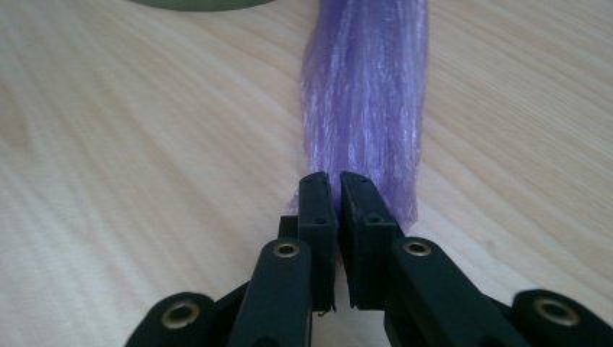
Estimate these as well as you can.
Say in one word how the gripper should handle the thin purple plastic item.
Gently
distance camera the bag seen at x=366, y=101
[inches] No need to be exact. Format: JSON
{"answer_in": 5}
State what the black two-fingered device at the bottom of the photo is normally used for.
Gripping and picking up objects
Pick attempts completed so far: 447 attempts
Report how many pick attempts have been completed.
447 attempts
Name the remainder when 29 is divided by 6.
The remainder is 5
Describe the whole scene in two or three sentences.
A black two-fingered gripper reaches over a light wood-grain surface, with its fingertips close together at the end of a crinkled, shiny purple plastic item. The edge of a green object is just visible at the top of the view.
